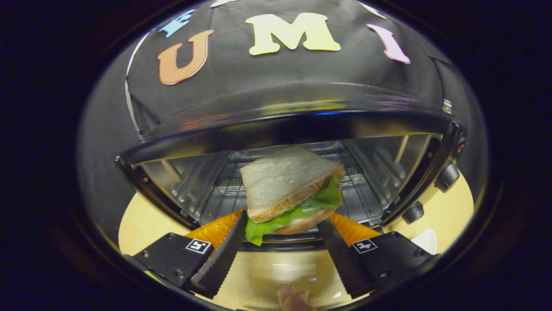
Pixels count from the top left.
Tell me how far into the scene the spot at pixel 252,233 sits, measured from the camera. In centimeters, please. 10.9 cm
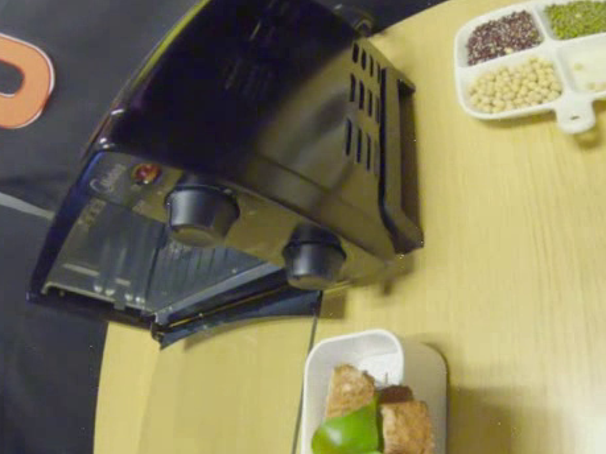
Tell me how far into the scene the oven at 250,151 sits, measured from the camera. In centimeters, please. 19.6 cm
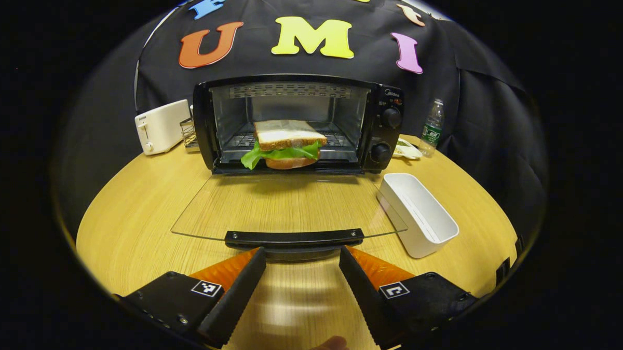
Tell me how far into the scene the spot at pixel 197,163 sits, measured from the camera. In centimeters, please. 30.8 cm
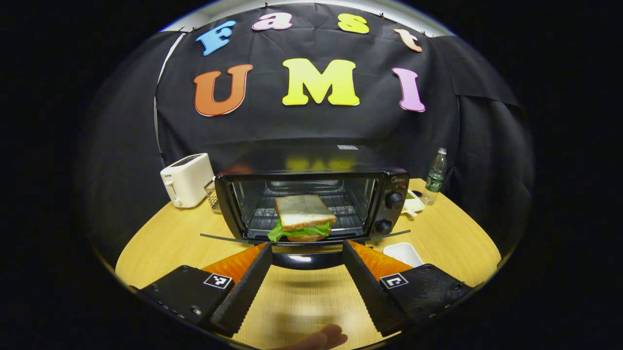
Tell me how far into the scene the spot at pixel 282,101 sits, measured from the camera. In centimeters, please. 55.5 cm
